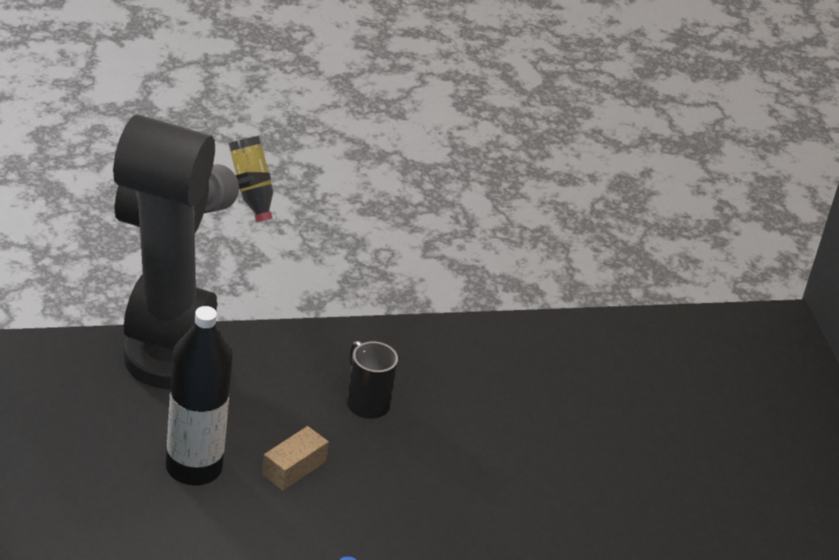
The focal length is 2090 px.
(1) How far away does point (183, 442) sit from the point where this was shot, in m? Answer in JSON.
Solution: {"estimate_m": 3.14}
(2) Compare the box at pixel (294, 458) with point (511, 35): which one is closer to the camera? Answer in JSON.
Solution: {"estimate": "box at pixel (294, 458)"}
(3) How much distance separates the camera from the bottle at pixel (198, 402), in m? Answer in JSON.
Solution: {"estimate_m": 3.09}
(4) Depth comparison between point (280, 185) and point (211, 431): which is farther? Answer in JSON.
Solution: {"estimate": "point (280, 185)"}
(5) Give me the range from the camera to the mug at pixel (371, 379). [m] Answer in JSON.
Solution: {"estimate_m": 3.30}
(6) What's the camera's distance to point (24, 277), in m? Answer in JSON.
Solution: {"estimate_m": 4.82}
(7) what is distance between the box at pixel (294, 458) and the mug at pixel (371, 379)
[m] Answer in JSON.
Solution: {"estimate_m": 0.19}
